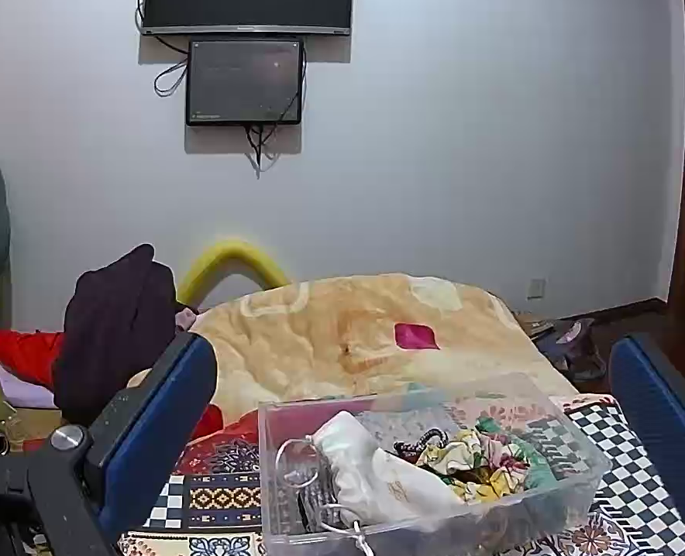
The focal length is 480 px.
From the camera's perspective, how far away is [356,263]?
1.813 metres

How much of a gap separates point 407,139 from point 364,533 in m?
1.593

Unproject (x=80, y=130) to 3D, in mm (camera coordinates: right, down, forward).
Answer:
(-954, -475, 1461)

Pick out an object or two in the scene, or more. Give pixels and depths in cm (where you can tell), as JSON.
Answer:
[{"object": "clear plastic bin", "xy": [538, 533]}, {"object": "yellow blanket", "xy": [366, 331], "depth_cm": 93.7}, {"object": "white cloth pouch", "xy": [375, 465], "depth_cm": 34.4}]

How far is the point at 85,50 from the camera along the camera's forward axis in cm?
137.9

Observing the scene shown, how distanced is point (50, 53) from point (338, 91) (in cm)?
110.2

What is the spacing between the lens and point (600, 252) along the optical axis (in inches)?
80.75

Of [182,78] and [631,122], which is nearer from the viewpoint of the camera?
[182,78]

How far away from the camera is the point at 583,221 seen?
6.472 ft

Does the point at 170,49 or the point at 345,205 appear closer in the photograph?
the point at 170,49

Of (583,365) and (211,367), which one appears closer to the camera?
(211,367)

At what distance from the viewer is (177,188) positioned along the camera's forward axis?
1597 millimetres

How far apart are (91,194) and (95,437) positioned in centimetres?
171.9

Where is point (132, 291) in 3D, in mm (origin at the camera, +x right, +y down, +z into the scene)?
(-462, 43, 980)

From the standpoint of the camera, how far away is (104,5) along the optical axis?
134.2 cm

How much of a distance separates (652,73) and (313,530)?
96.36 inches

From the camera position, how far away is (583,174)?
1.898 meters

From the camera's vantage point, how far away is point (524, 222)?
6.263ft
